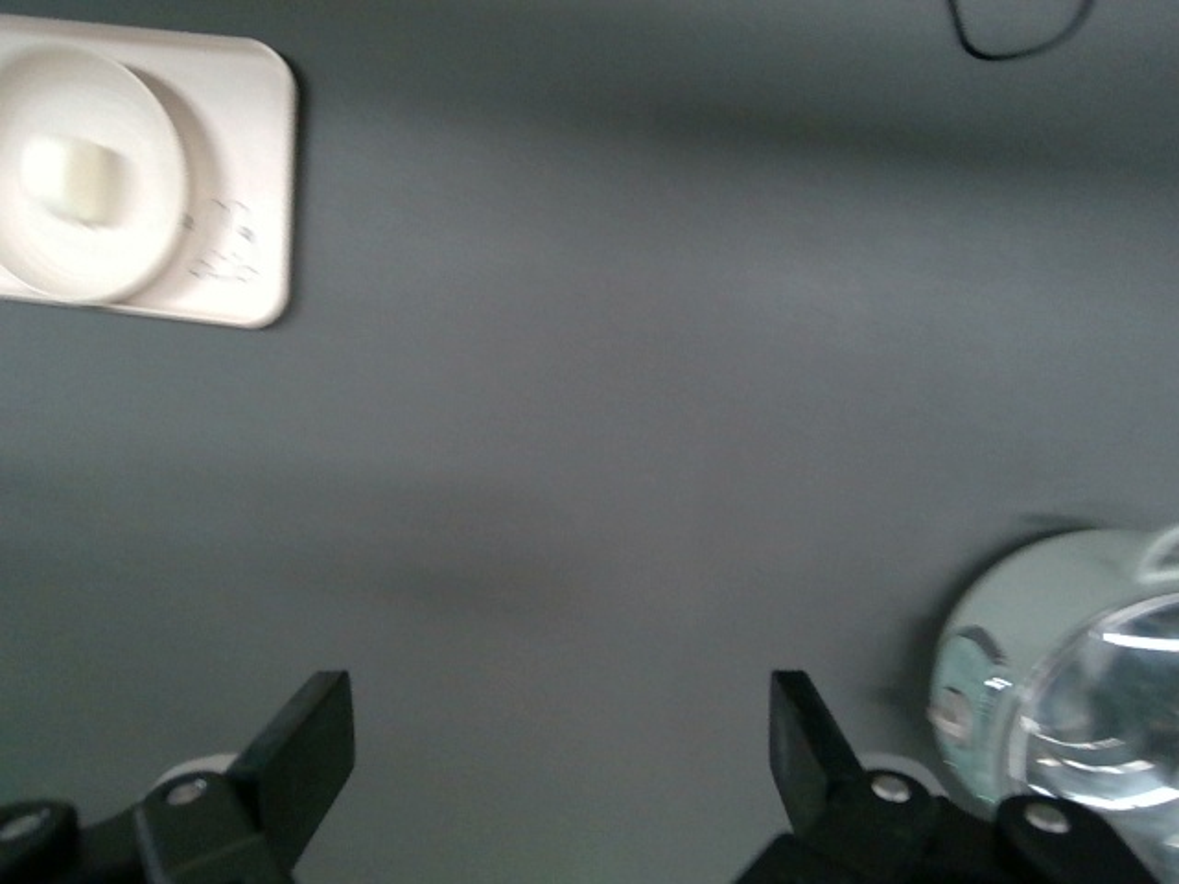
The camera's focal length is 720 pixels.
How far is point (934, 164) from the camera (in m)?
0.527
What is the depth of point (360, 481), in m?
0.611
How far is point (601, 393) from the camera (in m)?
0.578
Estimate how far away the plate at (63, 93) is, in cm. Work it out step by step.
Real size ~ 19.5 cm
Edges: (93, 52), (93, 302)
Size in pixels = 302 - 52 = 250 px
Depth = focal length * real size / size in pixels = 720 * 19.5 / 250 = 56.2 cm
